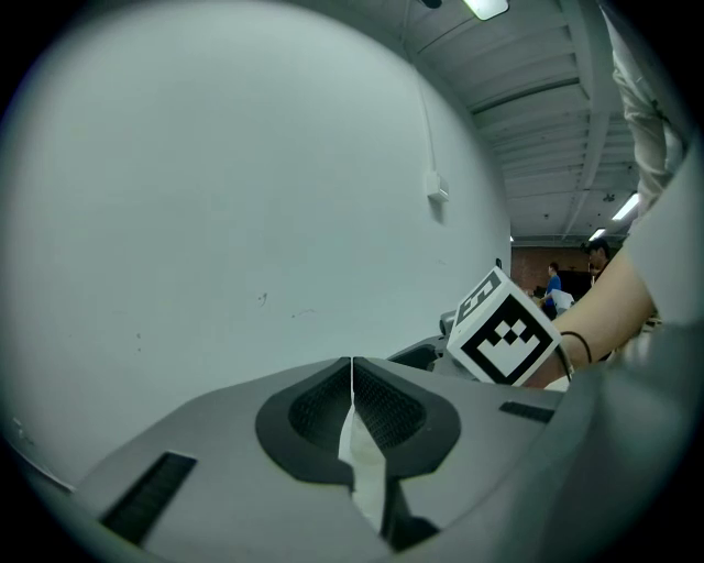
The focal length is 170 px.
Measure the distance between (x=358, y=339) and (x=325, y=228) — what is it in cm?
27.2

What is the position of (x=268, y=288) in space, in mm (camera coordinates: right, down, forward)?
(-153, 14, 284)

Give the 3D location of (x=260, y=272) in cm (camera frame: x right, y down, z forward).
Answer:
(-16.5, -1.6, 27.3)

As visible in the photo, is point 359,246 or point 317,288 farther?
point 359,246

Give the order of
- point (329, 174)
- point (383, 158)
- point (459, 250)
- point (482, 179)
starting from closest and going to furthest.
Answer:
point (329, 174)
point (383, 158)
point (459, 250)
point (482, 179)

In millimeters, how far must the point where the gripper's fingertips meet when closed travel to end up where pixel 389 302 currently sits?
347

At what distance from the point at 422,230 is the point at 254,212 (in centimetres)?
47.1

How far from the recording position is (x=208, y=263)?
225mm

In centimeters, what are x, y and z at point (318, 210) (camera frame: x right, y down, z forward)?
(-7.0, -14.4, 31.8)

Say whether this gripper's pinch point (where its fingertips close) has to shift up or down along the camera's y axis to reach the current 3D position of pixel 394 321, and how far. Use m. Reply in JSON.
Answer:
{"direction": "down", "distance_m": 0.063}

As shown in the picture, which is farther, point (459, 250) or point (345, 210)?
point (459, 250)

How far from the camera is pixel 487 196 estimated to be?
37.45 inches

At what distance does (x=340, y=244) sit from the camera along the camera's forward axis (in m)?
0.351

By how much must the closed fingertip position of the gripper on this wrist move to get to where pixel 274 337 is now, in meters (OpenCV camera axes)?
(-0.159, 0.055, 0.185)

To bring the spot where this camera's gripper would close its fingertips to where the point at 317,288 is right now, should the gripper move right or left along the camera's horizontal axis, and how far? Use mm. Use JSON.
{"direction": "left", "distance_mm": 80}

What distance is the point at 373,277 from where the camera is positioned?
1.332 ft

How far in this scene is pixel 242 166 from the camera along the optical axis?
0.231m

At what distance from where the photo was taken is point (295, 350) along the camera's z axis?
1.043 ft

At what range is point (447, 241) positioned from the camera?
59.3 cm

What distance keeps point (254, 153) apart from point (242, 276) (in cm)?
23.2

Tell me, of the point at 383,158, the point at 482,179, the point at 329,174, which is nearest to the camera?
the point at 329,174

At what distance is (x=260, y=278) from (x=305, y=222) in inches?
5.35

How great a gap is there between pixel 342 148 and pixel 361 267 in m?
0.289

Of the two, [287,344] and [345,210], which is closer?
[287,344]

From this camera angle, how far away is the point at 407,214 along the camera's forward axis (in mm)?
456

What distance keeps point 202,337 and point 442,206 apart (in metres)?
0.799

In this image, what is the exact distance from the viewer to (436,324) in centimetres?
59.4
